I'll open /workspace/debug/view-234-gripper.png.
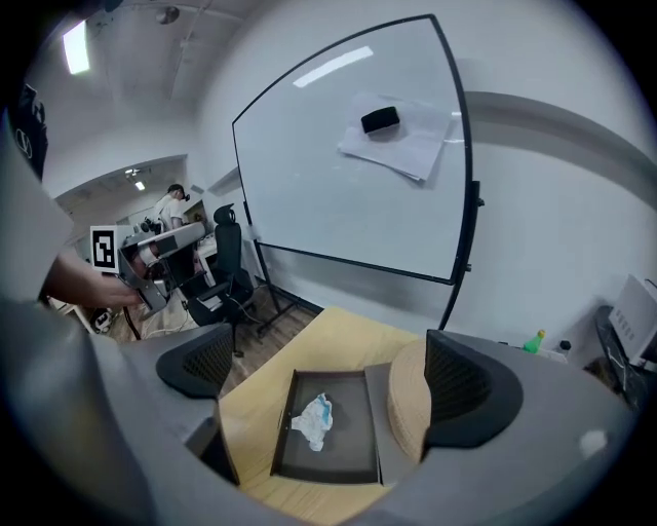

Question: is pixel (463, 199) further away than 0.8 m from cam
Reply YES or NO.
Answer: NO.

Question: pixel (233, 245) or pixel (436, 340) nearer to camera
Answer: pixel (436, 340)

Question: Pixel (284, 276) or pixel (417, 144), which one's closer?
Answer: pixel (417, 144)

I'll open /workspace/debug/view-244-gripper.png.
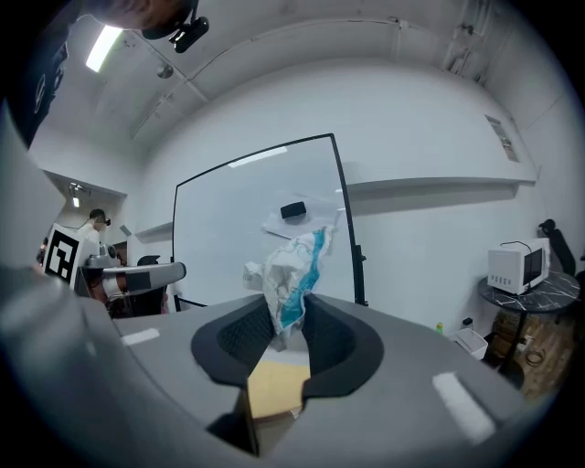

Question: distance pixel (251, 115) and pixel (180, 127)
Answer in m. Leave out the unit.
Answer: 1.439

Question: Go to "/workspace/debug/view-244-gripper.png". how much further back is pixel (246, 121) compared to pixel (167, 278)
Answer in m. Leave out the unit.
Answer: 0.889

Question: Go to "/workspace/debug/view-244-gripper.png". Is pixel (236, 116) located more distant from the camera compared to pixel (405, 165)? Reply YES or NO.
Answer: YES.

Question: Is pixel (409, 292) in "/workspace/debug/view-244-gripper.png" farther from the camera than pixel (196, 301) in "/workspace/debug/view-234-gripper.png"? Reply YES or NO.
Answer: NO.

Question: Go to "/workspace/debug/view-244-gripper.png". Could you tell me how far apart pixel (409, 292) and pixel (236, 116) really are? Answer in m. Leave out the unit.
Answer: 2.052

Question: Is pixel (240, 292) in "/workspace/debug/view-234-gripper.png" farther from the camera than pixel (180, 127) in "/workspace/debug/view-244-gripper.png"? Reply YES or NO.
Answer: NO.

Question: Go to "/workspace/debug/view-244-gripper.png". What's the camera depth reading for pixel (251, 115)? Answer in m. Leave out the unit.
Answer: 1.017

